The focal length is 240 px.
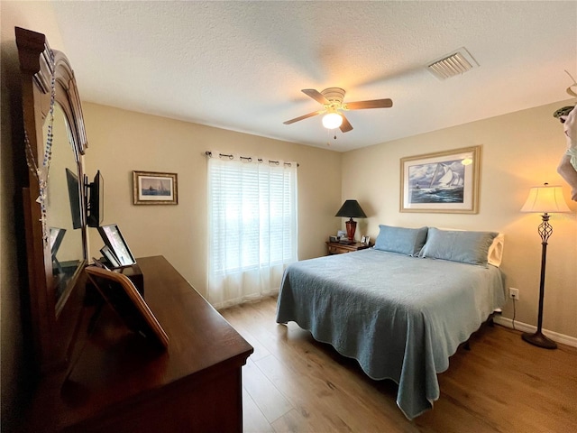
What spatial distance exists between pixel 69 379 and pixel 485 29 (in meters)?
2.35

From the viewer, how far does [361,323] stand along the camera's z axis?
182cm

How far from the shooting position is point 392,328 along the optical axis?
1.62 m

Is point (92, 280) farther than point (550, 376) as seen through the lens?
No

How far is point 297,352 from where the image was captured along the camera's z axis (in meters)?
2.23

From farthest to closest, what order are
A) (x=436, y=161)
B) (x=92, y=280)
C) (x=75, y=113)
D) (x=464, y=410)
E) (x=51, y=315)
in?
1. (x=436, y=161)
2. (x=464, y=410)
3. (x=75, y=113)
4. (x=92, y=280)
5. (x=51, y=315)

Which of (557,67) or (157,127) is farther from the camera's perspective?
(157,127)

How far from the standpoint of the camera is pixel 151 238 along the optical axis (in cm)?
267

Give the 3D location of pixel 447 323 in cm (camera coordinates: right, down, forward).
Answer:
(114, 76, 171)

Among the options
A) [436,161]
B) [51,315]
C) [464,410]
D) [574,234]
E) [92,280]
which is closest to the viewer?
[51,315]

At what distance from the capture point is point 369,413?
5.17 ft

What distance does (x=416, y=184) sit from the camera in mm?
3424

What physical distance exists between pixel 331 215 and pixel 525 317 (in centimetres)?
277

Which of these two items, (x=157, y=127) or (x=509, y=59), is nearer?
(x=509, y=59)

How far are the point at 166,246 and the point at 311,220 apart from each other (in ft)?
7.41

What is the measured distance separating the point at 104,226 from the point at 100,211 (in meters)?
0.25

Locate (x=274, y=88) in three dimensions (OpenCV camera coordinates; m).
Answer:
(-0.12, -1.09, 2.04)

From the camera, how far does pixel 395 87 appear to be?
2045 mm

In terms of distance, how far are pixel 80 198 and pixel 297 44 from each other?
1.52 m

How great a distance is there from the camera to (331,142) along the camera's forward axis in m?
3.79

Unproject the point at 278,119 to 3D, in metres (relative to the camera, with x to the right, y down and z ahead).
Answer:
(-0.12, -1.14, 2.81)

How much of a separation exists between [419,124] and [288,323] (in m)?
2.93

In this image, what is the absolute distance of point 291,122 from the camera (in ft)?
7.57
